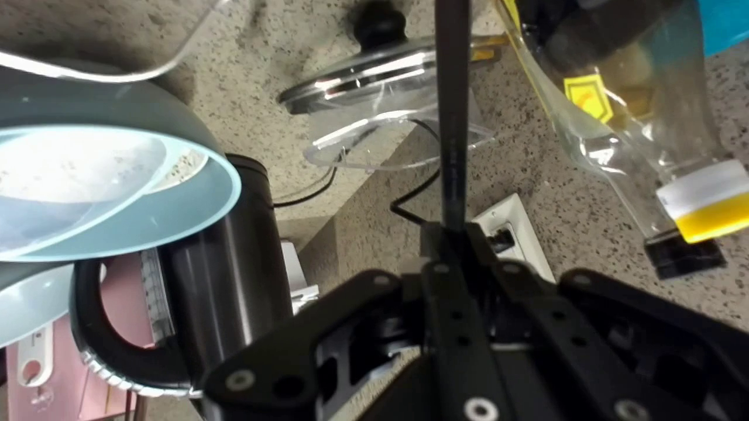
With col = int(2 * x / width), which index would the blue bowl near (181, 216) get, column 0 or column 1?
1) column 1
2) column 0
2)
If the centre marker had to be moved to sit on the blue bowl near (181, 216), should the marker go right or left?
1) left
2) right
1)
